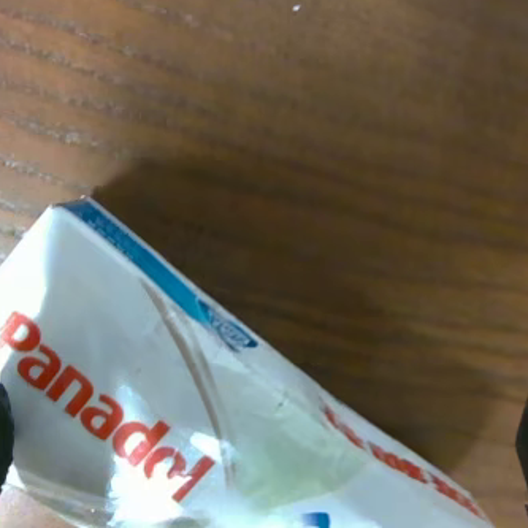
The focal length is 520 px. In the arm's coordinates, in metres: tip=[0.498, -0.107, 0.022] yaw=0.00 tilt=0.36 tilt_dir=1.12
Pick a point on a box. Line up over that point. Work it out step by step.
Box: at (222, 409)
Going straight down, the gripper lands at: (262, 429)
Error right in the image ≈ -0.007 m
Error up in the image ≈ 0.004 m
Image right, in the arm's axes = (cos(yaw), sin(yaw)) = (cos(0.00), sin(0.00)) = (1.000, 0.000)
Image up, in the arm's axes = (-sin(yaw), cos(yaw)) = (0.000, 1.000)
Move = error right × image right + error up × image up = -0.007 × (1.000, 0.000) + 0.004 × (0.000, 1.000) = (-0.007, 0.004) m
Target = tip + move = (0.498, -0.107) + (-0.007, 0.004) = (0.491, -0.103) m
Distance to move = √((-0.007)² + 0.004²) = 0.008 m
Lined up before moving (within 0.02 m)? 0.008 < 0.02, so yes
